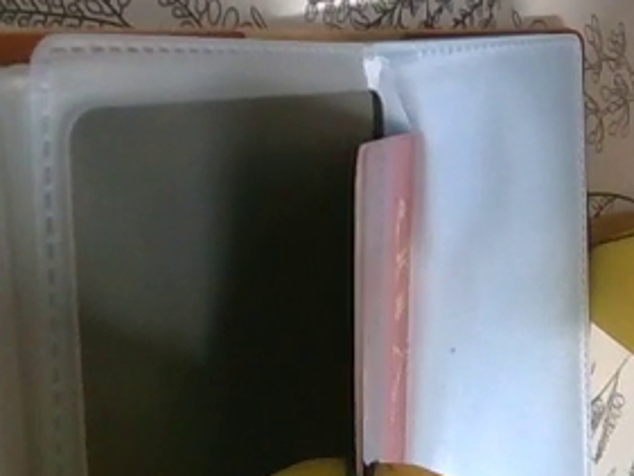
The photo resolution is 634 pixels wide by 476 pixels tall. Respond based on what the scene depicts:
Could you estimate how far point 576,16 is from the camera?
0.184m

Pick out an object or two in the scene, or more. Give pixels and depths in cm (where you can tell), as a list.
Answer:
- red card (384, 298)
- dark grey card (210, 298): 9.4 cm

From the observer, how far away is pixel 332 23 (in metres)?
0.129

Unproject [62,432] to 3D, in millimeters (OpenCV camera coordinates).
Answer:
(-23, 17, 80)

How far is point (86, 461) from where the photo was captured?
0.083 metres

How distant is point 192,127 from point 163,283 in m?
0.016

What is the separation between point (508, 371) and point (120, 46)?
96 millimetres

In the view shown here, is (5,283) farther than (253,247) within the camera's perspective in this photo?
No

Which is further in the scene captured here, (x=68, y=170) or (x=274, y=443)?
(x=274, y=443)

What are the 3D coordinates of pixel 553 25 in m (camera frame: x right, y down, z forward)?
(0.049, -0.044, 0.177)

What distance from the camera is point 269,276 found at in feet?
0.331

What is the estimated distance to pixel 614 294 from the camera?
174 millimetres

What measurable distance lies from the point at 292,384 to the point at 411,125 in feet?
0.141

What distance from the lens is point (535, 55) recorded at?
14.9 cm

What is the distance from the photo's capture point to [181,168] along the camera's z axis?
0.291 feet

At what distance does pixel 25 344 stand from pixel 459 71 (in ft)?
0.269

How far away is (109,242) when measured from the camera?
0.271 feet
